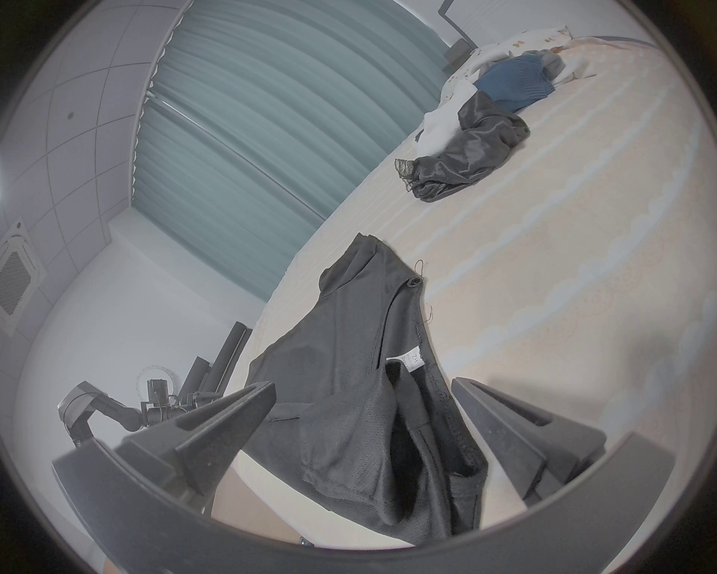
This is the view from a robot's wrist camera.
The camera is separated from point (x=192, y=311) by 192.0 cm.
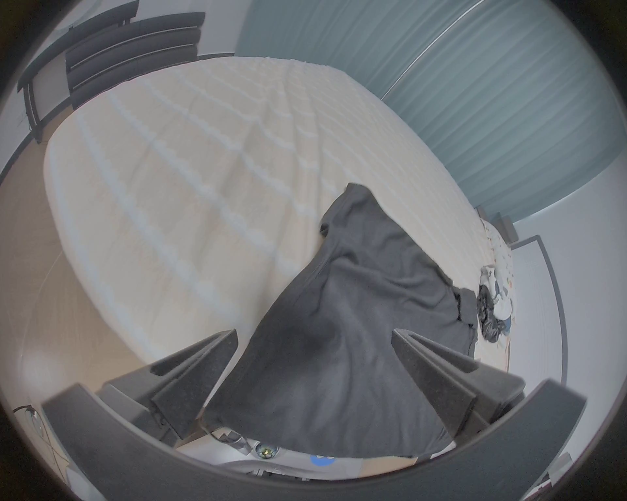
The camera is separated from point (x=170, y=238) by 13.9 cm.
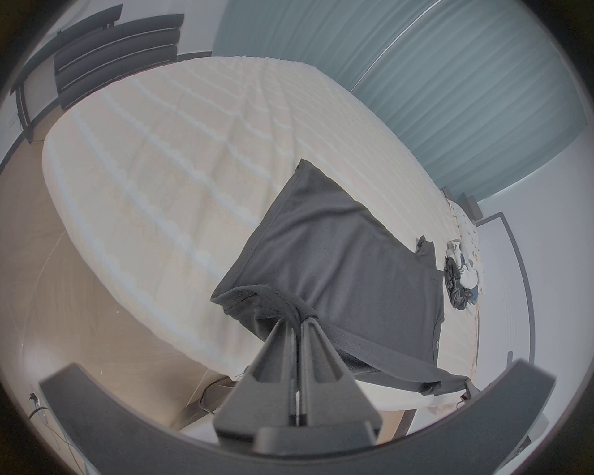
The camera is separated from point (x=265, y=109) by 30.3 cm.
